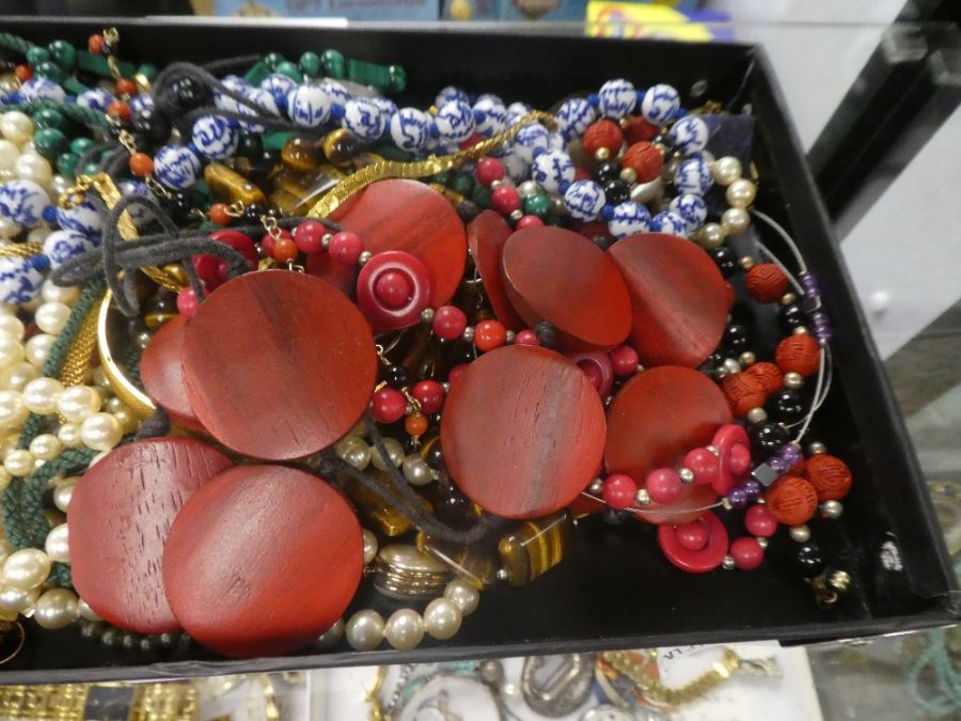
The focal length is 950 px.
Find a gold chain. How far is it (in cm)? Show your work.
Pixel: (421, 166)
Endpoints: (308, 213), (553, 119)
Span in the image = √((553 − 308)² + (213 − 119)²) = 262 px
Actual span ≈ 7.6 cm
Distance = focal length × actual span / span in the image = 950 × 7.6 / 262 = 27.6 cm
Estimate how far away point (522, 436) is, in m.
0.238
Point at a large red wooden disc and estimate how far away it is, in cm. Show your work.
Pixel: (262, 560)
Endpoints: (174, 611), (349, 508)
Span in the image = √((349 − 174)² + (611 − 508)²) = 203 px
Actual span ≈ 4.7 cm
Distance = focal length × actual span / span in the image = 950 × 4.7 / 203 = 22.0 cm
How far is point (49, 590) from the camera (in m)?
0.247
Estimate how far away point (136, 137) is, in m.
0.289
